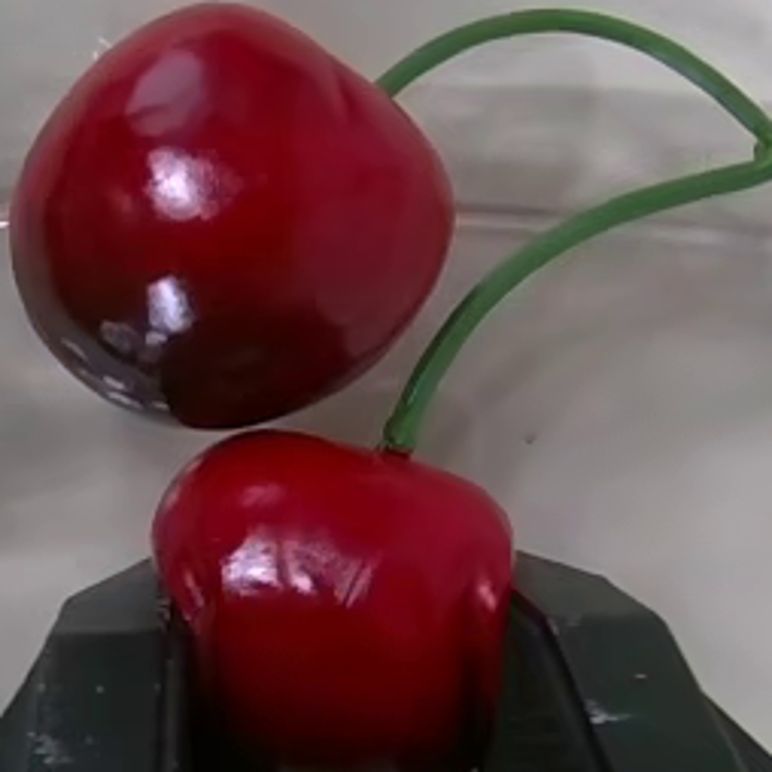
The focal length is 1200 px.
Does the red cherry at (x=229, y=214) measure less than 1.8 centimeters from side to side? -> No.
